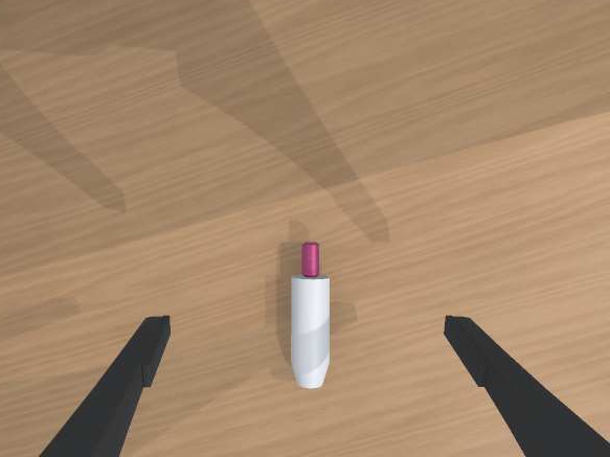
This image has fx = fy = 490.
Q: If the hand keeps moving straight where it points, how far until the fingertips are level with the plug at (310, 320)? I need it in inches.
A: 0.7 in
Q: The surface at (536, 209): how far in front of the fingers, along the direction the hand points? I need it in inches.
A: 1.2 in
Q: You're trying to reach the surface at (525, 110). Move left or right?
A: Right
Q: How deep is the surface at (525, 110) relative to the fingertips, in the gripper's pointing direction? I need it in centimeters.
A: 3.9 cm
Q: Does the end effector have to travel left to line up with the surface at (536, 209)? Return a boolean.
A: False
